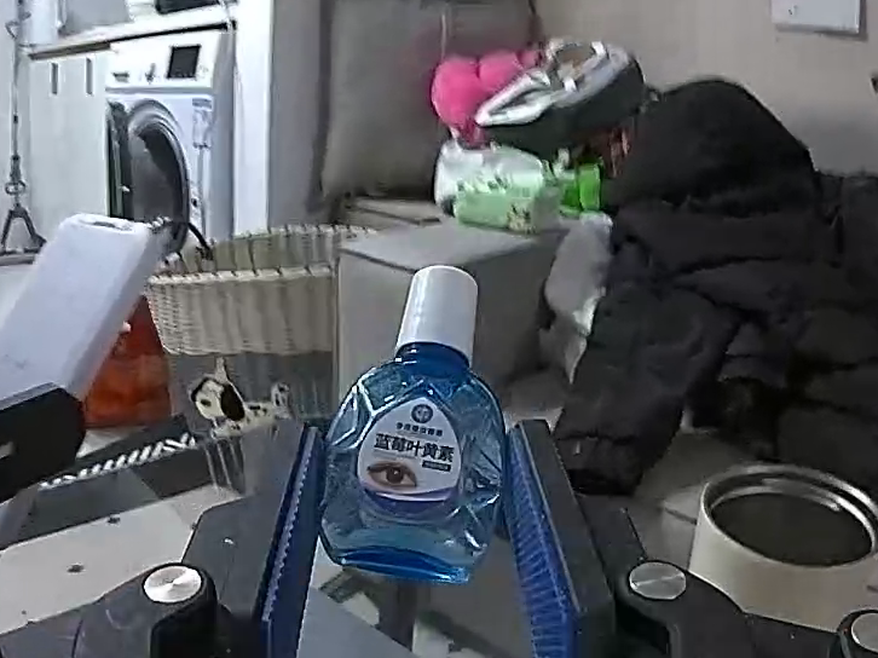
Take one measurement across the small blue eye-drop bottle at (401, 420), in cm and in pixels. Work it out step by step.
Real size ≈ 2.7 cm
Endpoints: (335, 416), (503, 428)
Size in the image = √((503 − 335)² + (428 − 416)²) = 168 px
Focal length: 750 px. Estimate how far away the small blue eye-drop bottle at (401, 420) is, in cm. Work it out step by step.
Distance = focal length × real size ÷ size in the image = 750 × 2.7 ÷ 168 = 12.1 cm
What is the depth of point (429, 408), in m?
0.117
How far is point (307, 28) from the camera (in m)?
1.462
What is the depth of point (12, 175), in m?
2.777
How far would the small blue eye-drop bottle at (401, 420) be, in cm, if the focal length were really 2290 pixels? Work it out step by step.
Distance = focal length × real size ÷ size in the image = 2290 × 2.7 ÷ 168 = 36.8 cm
